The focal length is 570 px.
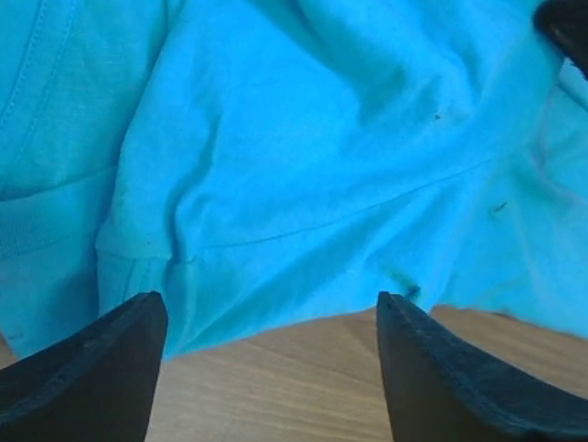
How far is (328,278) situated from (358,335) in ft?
0.167

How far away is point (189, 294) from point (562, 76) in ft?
0.870

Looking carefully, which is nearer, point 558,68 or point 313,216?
point 313,216

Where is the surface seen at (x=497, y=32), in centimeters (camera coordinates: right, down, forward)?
(9.0, -8.3, 25.3)

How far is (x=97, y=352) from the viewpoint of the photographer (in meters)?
0.098

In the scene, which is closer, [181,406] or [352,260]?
[181,406]

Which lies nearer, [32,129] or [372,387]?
[32,129]

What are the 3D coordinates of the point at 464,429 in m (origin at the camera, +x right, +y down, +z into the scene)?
(0.019, 0.023, 0.062)

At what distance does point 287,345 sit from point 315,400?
0.035 metres

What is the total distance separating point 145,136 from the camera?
0.190m

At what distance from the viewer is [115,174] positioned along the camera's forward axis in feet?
0.625

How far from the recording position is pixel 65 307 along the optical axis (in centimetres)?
18.6

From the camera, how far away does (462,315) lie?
0.326 meters

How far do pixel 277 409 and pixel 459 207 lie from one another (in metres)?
0.131

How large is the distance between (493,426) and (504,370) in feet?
0.093

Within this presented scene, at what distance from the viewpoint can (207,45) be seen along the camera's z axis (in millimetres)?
201

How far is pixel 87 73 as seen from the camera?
183 millimetres

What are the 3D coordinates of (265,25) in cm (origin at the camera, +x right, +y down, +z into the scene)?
(-1.1, -7.2, 21.2)

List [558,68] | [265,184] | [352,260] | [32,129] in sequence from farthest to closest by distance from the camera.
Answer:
1. [558,68]
2. [352,260]
3. [265,184]
4. [32,129]

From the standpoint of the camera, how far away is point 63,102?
0.180 m

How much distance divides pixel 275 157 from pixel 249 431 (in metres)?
0.120

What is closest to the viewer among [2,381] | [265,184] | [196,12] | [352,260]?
[2,381]

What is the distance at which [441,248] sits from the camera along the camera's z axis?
0.279m
